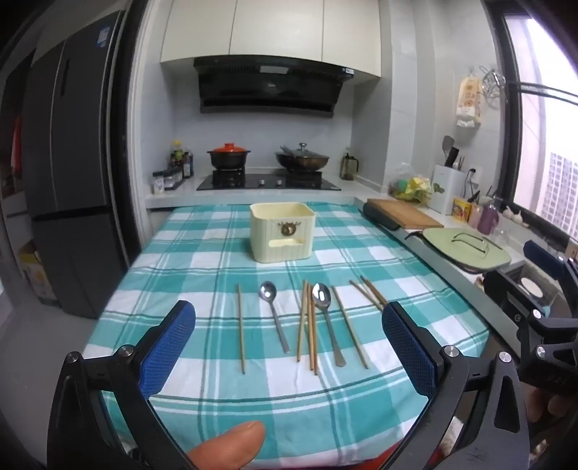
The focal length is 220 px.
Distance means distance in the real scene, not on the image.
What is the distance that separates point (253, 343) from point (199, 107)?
1464 millimetres

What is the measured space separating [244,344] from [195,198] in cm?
77.0

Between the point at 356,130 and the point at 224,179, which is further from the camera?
the point at 356,130

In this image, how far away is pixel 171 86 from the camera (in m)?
1.004

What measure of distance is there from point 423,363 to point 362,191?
120.1 cm

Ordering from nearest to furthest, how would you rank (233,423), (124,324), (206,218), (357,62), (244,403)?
1. (233,423)
2. (244,403)
3. (124,324)
4. (206,218)
5. (357,62)

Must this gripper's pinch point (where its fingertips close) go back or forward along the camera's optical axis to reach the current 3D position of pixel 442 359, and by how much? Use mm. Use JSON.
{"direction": "back", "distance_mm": 73}

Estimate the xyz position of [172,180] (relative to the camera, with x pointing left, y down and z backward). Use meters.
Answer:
(0.587, -0.298, -1.006)

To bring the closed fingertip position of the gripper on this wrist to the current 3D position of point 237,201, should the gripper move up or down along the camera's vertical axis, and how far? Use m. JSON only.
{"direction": "up", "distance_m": 0.205}

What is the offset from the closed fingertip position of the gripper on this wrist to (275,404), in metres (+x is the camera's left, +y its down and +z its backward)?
(0.015, 0.187, -0.110)

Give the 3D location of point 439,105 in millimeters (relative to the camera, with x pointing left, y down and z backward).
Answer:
(-817, -718, -824)

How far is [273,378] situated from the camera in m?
0.282

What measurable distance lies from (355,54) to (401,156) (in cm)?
66.7

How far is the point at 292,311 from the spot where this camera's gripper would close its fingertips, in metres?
0.308

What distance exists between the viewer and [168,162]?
3.855 ft

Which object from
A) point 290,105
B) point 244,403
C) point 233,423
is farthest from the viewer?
point 290,105

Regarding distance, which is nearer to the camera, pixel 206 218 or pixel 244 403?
pixel 244 403

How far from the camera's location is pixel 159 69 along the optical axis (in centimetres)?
77.2

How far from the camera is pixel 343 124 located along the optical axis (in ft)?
4.696

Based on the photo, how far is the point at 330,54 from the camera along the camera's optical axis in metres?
0.890

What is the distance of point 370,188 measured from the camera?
4.150 ft

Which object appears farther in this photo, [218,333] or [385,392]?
[218,333]

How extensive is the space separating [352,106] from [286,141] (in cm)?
57.2

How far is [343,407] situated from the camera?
0.234 meters

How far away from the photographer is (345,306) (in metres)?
0.440

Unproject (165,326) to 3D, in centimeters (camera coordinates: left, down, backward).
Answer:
(5.1, 3.7, -7.9)

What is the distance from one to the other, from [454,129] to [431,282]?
0.974m
